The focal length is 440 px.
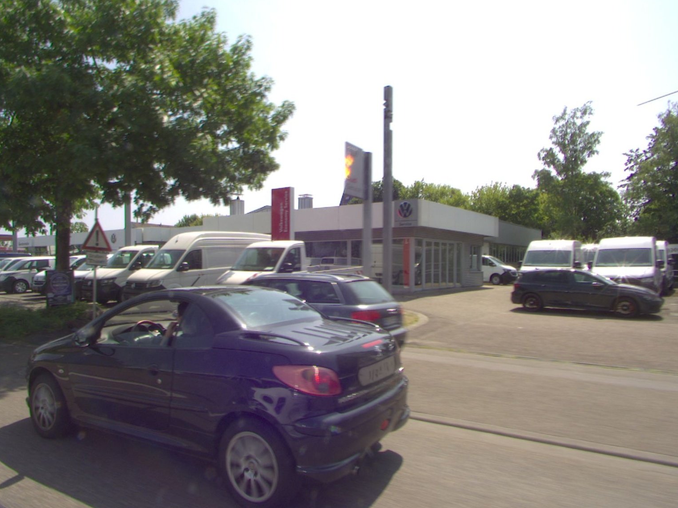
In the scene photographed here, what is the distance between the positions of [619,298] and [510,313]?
3.14m

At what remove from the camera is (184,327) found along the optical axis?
3.61m

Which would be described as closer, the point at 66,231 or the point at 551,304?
the point at 66,231

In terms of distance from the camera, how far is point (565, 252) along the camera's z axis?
19114mm

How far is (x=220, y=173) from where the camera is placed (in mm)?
9387

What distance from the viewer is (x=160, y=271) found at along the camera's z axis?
48.3ft

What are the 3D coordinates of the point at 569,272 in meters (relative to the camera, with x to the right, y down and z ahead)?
(7.65, 0.60, 15.23)

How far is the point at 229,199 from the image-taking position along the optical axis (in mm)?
10489

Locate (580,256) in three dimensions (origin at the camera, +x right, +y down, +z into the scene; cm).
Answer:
(1086, 11, 2068)

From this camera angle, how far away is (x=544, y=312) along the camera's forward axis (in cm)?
1591

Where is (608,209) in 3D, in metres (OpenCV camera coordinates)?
(40.76, -6.51, 70.22)

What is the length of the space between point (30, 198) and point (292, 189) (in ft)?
30.2

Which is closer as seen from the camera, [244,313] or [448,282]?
[244,313]

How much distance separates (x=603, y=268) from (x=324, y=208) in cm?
1223

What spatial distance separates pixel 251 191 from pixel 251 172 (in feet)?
2.20

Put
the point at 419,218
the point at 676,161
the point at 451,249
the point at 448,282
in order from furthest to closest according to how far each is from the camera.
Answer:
1. the point at 676,161
2. the point at 451,249
3. the point at 448,282
4. the point at 419,218

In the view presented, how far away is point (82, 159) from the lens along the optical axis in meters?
7.75

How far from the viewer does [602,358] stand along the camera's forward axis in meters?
8.34

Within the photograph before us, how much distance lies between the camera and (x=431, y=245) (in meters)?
26.7

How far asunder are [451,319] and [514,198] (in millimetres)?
53081

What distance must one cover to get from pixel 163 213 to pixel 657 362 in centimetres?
1136

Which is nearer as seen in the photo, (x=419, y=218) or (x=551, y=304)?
(x=551, y=304)

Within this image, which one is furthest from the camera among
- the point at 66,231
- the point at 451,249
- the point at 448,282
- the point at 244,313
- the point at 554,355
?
the point at 451,249
